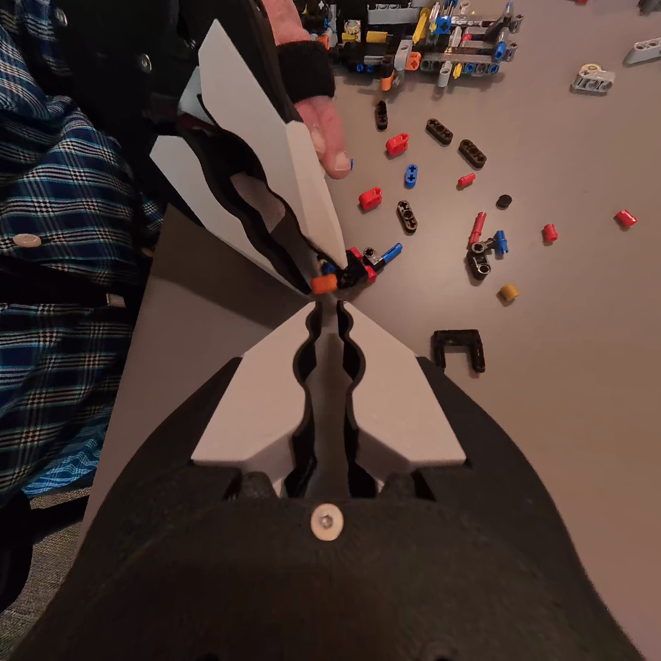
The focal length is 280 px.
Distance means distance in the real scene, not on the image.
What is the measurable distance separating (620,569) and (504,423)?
73 millimetres

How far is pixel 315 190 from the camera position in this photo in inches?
4.80

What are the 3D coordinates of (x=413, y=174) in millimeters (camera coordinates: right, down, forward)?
(56, -106, 189)

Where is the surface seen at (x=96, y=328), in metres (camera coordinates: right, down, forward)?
(-0.146, -0.001, 0.174)

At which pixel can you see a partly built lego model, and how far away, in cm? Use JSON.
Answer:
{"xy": [429, 42], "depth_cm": 20.6}

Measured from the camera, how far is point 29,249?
145 mm

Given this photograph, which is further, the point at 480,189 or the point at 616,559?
the point at 480,189

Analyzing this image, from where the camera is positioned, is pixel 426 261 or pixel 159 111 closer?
pixel 159 111

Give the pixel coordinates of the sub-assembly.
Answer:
(349, 273)

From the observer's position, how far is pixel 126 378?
0.180 m

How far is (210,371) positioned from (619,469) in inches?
8.79

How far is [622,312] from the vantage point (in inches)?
6.02

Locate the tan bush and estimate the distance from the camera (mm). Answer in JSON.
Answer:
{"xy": [507, 293], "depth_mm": 157}

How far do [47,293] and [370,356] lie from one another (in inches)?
6.52

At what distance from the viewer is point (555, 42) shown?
8.15 inches

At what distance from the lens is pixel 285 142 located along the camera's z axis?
0.112 meters

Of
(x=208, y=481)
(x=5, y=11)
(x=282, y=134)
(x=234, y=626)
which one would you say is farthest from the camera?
(x=5, y=11)

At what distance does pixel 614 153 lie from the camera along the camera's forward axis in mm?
178

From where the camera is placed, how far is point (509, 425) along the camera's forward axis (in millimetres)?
146

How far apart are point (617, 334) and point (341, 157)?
17.6 centimetres
